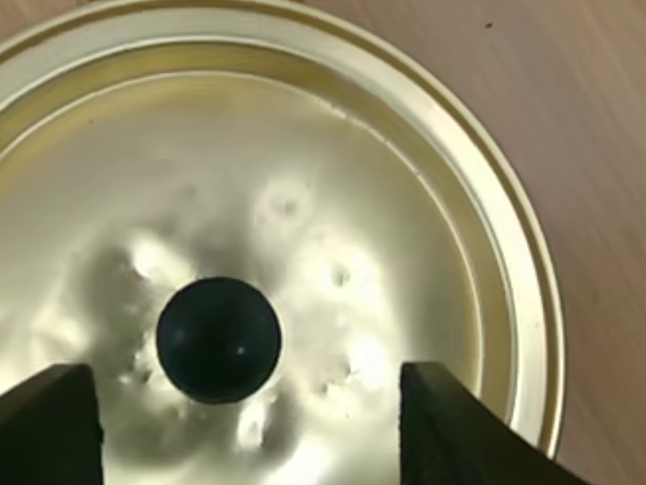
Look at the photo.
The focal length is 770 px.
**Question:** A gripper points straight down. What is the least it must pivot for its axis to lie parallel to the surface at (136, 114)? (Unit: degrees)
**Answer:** Approx. 87°

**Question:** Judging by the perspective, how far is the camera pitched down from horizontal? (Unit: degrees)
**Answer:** Approx. 79°

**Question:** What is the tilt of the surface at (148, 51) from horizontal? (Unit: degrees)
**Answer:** Approx. 24°

